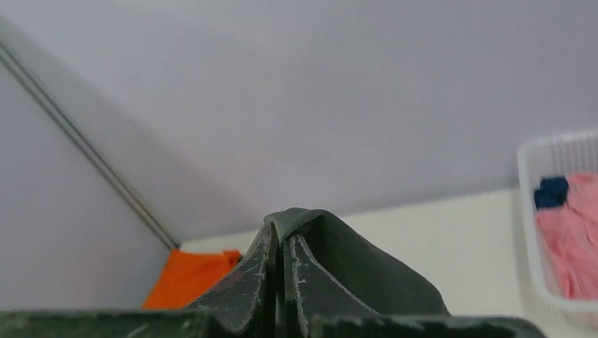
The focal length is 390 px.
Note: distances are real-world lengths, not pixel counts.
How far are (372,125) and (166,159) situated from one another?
1.733ft

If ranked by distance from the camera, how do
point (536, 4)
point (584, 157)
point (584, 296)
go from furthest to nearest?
point (584, 157), point (536, 4), point (584, 296)

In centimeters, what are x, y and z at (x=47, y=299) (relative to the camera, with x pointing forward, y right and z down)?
(85.7, -57.0, 29.6)

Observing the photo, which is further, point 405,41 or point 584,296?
point 405,41

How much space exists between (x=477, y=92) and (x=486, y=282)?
0.324 m

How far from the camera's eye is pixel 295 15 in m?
0.686

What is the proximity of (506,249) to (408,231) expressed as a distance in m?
0.188

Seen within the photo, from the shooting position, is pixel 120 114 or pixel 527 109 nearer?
pixel 527 109

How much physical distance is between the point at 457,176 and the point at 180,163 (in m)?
0.650

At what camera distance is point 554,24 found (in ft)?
1.953

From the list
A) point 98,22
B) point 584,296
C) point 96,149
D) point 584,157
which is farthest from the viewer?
point 96,149

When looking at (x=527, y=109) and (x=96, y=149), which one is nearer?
(x=527, y=109)

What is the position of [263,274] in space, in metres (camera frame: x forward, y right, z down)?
(0.095, -0.009, 0.026)

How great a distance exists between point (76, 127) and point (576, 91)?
1.091 metres

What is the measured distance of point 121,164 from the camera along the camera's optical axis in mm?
1044

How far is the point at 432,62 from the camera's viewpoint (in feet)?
2.219

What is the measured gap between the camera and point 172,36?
770 millimetres

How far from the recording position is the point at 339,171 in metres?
0.872

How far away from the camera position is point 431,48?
66.1cm

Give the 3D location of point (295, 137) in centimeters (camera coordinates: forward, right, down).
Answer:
(84.4, -0.8, -6.8)

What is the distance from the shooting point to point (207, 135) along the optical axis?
2.966 feet

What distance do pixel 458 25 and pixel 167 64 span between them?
0.560 metres

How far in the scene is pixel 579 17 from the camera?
58.2 centimetres
